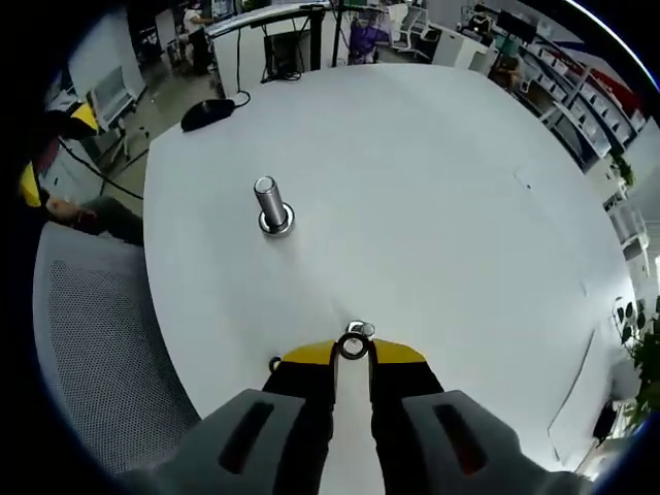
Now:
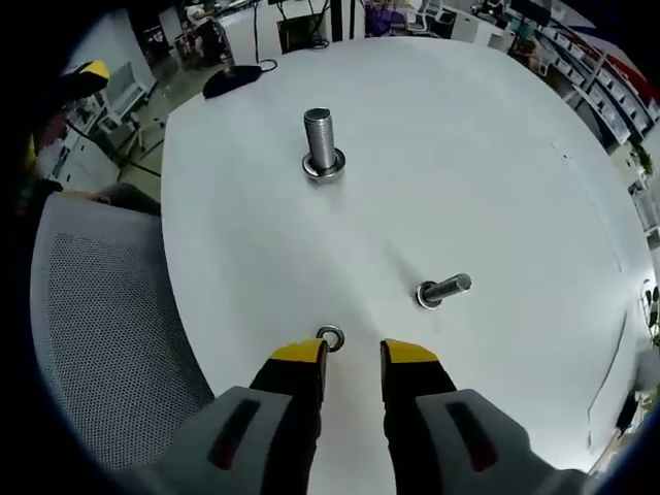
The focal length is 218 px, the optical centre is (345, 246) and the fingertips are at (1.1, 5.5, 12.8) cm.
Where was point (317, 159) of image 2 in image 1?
[269, 217]
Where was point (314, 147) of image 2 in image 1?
[265, 210]
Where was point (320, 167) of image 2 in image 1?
[272, 224]
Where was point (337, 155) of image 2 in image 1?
[289, 211]
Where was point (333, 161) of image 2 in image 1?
[284, 219]
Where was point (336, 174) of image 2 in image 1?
[288, 229]
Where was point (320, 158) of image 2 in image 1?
[272, 217]
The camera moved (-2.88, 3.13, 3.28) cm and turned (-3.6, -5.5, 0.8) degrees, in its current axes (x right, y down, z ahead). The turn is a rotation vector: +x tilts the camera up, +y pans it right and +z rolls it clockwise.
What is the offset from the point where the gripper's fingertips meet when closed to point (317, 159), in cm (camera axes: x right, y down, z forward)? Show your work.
Match in image 1: (269, 217)
Lens distortion: too large to triangulate
Depth ≈ 16.1 cm
Right of the camera ≈ -2.3 cm
Down from the camera ≈ -6.8 cm
Offset = (right, down, depth) - fingertips = (-2.3, -6.8, 16.1) - (1.1, 5.5, 12.8) = (-3.4, -12.3, 3.3) cm
Would closing now pinch that exact spot? no
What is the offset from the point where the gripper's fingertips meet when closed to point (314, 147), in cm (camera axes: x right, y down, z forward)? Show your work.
Match in image 1: (265, 210)
Lens distortion: too large to triangulate
Depth ≈ 15.0 cm
Right of the camera ≈ -2.4 cm
Down from the camera ≈ -7.3 cm
Offset = (right, down, depth) - fingertips = (-2.4, -7.3, 15.0) - (1.1, 5.5, 12.8) = (-3.5, -12.8, 2.2) cm
Would closing now pinch that exact spot? no
